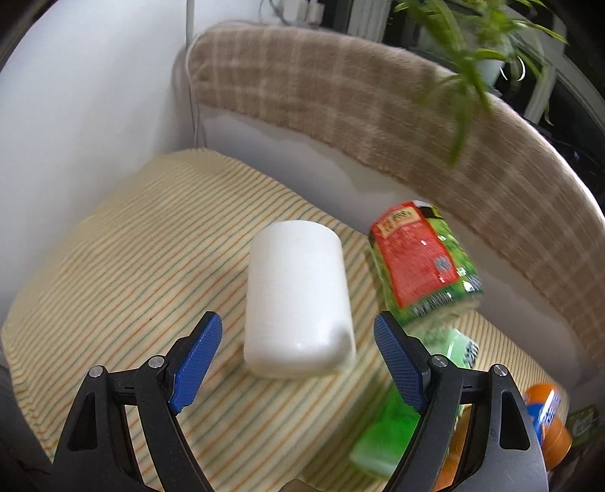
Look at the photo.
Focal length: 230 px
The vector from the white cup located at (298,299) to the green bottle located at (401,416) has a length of 101 mm.
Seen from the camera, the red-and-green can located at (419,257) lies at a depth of 150 mm.
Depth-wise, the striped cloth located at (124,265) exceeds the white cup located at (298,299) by 64 mm.
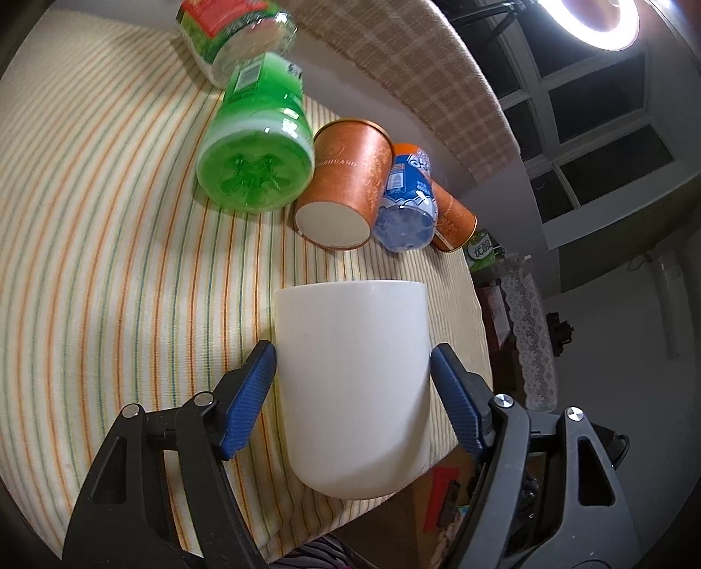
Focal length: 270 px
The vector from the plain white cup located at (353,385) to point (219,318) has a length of 78 mm.
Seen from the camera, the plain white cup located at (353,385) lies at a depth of 89 mm.
